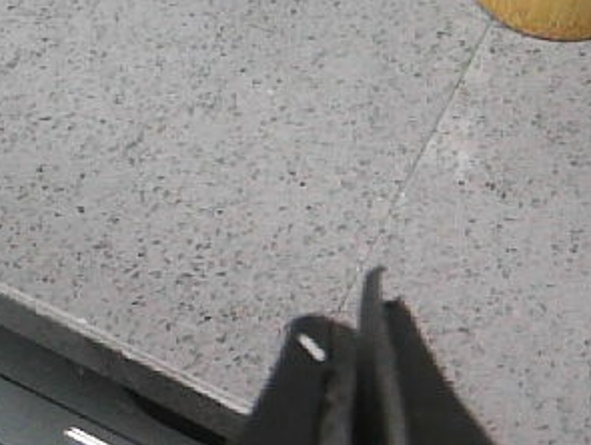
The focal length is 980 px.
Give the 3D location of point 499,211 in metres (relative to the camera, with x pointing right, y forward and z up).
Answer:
(0.075, 0.363, 0.004)

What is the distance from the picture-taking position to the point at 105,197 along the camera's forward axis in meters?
0.37

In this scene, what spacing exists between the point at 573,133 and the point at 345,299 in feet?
0.38

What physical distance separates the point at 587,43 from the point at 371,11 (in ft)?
0.30

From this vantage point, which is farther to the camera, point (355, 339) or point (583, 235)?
point (583, 235)

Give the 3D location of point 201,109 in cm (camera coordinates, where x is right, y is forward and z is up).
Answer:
(-3.7, 38.8, 4.5)

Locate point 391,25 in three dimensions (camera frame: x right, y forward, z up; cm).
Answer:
(4.0, 40.9, 8.3)

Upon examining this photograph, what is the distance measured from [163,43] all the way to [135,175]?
65mm

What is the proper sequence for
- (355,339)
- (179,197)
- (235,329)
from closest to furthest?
(355,339) < (235,329) < (179,197)

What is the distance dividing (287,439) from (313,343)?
0.80 inches

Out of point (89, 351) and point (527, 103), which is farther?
point (527, 103)

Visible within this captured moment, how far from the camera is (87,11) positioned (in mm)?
415

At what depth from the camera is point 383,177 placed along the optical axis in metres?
0.37

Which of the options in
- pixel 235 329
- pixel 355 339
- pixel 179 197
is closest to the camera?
pixel 355 339

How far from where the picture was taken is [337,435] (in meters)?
0.09

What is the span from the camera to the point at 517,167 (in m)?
0.37

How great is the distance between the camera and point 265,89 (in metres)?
0.39

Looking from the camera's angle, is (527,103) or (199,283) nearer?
(199,283)

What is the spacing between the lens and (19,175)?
1.227 ft

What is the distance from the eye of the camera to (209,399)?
13.16 inches

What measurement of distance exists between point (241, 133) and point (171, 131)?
27 mm

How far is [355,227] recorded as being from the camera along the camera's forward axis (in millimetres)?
361

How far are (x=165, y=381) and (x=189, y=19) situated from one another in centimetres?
15.6
